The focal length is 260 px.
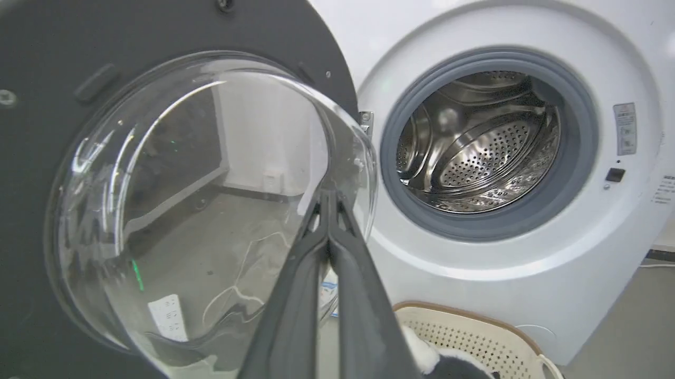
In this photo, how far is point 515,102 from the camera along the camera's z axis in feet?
2.274

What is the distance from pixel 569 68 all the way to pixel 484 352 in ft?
1.846

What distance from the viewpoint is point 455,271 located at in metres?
0.528

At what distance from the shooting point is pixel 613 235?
1.340 ft

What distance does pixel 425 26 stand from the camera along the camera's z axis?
0.372 m

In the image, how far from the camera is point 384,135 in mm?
459

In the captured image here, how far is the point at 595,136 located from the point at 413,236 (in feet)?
1.104

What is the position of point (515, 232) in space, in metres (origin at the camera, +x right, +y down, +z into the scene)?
(0.335, 0.091, 0.472)

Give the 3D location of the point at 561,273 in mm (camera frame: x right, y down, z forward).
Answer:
(418, 168, 460)

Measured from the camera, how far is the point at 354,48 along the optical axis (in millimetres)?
400

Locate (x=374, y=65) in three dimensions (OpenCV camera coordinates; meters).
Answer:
(0.062, -0.187, 0.405)

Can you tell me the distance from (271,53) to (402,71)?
0.251 meters

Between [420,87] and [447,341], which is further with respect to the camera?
[447,341]

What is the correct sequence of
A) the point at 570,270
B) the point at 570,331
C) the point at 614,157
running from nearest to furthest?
the point at 614,157, the point at 570,270, the point at 570,331

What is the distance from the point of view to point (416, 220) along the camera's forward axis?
515 mm

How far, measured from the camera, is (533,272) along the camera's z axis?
0.475m

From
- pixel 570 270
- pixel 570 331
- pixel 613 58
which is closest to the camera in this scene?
pixel 613 58

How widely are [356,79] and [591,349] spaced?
0.879 meters

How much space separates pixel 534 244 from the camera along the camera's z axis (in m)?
0.470

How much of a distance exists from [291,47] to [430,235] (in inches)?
16.80

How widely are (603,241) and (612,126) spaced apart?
197 mm

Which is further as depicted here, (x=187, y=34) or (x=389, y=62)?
(x=389, y=62)
